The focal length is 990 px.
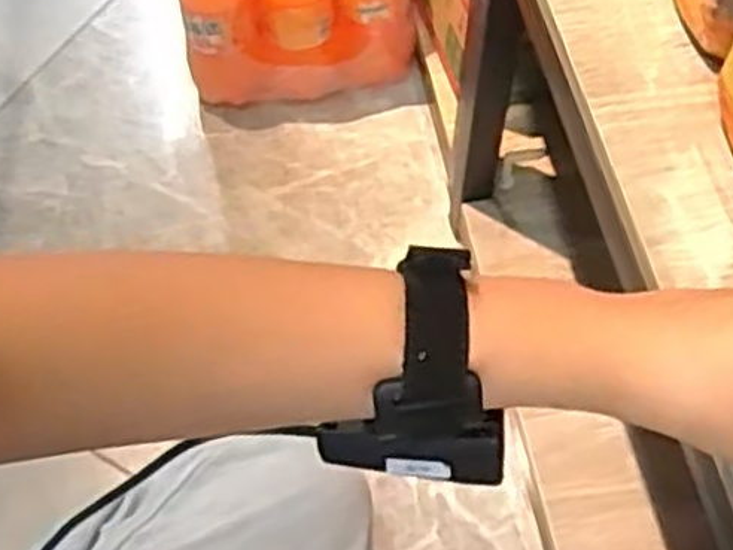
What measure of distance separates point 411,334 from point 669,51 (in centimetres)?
31.6

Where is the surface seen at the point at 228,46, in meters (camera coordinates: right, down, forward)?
(-0.142, -0.238, 0.994)

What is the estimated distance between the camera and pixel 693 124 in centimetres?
52.6

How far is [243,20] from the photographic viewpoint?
96.8 cm

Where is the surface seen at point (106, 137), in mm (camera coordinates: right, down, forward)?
(-282, -152, 1059)

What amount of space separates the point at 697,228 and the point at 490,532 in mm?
425

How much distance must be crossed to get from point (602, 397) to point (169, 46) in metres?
0.918

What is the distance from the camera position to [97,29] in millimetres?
1154

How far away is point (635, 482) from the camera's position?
790 millimetres

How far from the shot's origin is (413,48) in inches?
40.93

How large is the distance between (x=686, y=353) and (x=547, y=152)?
613 mm

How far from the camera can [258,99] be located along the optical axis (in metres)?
1.063

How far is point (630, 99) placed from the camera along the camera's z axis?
21.12 inches

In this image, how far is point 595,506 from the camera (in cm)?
78.7

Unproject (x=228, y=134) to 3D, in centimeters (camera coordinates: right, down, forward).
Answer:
(-14.9, -15.5, 105.7)

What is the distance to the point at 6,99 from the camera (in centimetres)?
108.6
